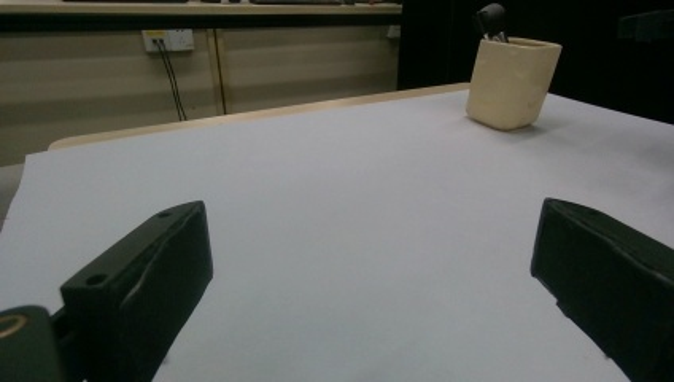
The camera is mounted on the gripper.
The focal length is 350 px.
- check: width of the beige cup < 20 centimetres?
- Yes.
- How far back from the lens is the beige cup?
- 42.7 centimetres.
